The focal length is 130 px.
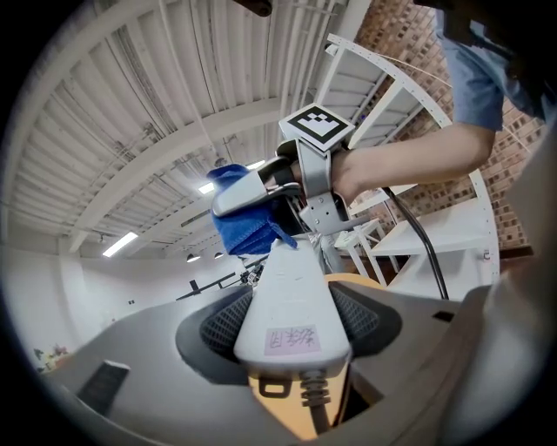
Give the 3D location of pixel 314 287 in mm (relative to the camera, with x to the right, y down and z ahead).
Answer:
(20, 47, 84)

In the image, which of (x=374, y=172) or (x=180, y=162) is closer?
(x=374, y=172)

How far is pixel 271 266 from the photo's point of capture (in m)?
0.110

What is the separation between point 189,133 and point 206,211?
7.168 feet

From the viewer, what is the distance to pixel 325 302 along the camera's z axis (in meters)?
0.070

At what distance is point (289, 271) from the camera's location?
10.3 cm

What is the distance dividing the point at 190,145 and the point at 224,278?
258.3cm

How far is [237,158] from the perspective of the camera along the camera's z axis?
234.8 cm

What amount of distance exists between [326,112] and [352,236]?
1439 millimetres

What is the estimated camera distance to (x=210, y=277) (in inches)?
160.83

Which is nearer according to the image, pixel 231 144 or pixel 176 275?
pixel 231 144

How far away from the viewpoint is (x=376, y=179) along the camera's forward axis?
0.130 meters

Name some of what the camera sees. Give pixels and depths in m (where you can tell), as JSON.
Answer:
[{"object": "grey cord", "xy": [314, 400]}, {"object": "small pink label", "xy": [291, 341], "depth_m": 0.049}]

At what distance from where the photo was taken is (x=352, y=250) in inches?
48.67

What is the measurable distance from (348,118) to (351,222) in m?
1.506

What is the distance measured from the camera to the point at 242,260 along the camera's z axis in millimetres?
2139

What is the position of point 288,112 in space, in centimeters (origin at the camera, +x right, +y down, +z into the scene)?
(3.7, -154.0, 157.8)

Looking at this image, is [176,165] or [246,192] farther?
[176,165]
